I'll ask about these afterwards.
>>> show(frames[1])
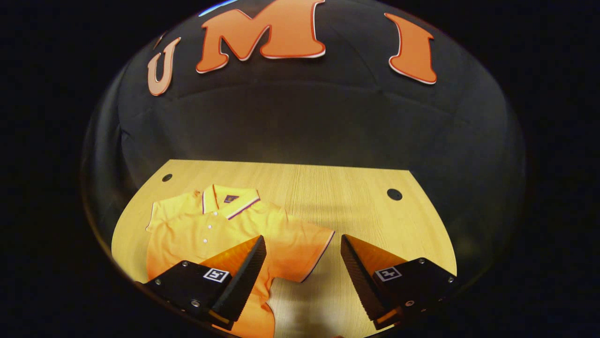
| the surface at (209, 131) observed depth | 0.411 meters |
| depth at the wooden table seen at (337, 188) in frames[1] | 0.392 meters |
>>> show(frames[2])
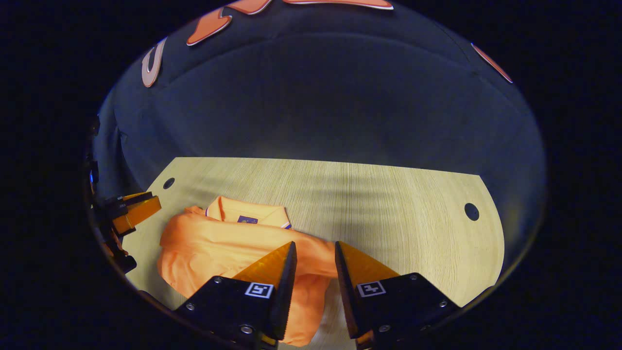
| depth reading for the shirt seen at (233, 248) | 0.187 meters |
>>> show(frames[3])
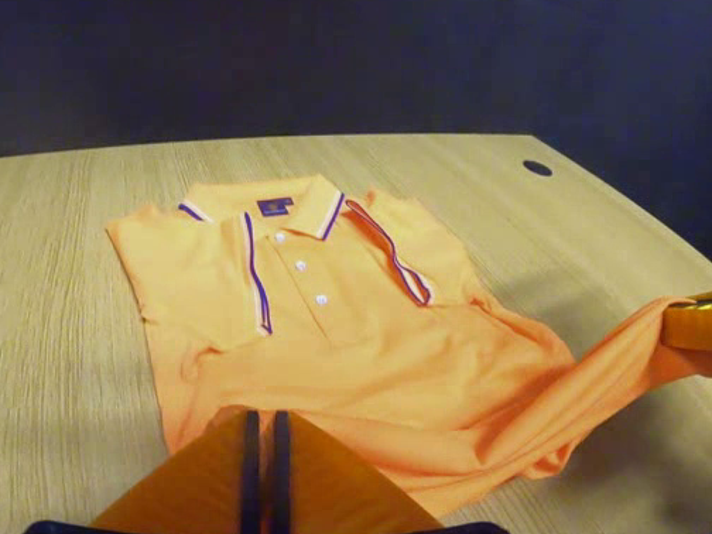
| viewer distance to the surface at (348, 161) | 0.605 meters |
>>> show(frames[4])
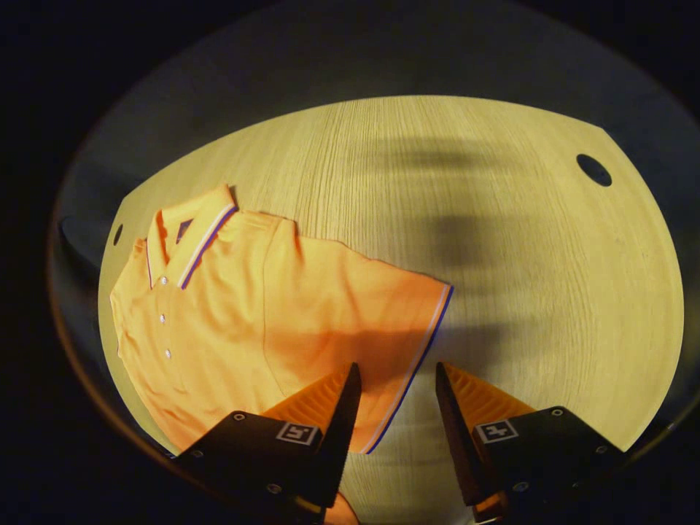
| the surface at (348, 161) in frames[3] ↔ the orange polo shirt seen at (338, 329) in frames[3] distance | 0.341 meters |
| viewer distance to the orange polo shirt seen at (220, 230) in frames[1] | 0.263 meters |
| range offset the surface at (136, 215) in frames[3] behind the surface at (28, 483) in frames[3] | 0.211 meters |
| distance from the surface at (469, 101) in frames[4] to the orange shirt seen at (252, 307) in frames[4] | 0.312 meters |
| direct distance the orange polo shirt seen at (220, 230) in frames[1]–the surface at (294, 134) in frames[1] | 0.328 meters |
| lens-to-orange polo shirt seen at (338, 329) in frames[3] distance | 0.343 meters |
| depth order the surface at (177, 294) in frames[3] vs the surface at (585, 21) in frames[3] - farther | the surface at (585, 21) in frames[3] |
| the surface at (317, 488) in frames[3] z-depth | 0.102 meters |
